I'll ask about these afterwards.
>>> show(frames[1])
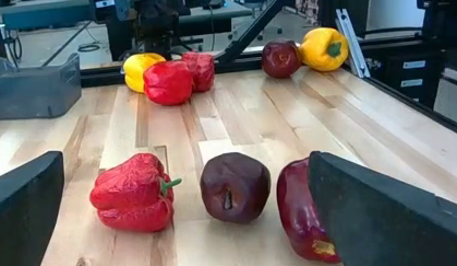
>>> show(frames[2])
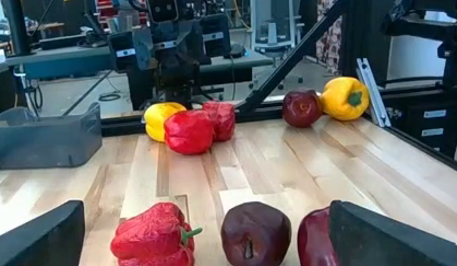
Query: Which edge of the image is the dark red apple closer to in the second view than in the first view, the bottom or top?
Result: Bottom
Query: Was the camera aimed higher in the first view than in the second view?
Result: No
